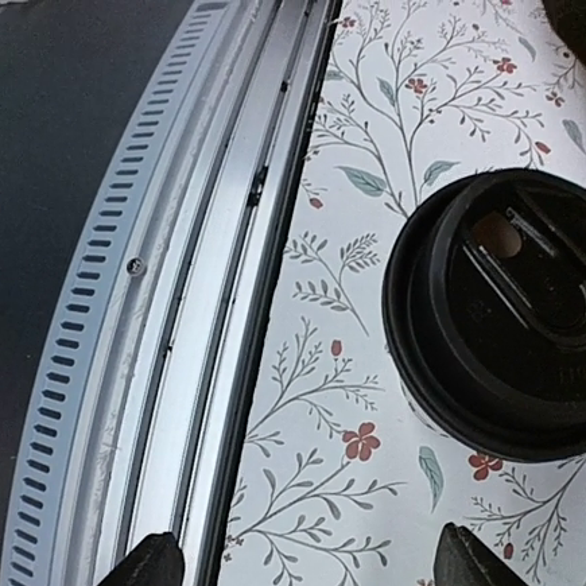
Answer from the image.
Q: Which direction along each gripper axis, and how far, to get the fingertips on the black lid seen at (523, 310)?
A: 5.4 cm right, 4.5 cm up and 3.3 cm forward
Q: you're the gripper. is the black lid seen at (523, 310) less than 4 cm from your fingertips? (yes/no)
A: No
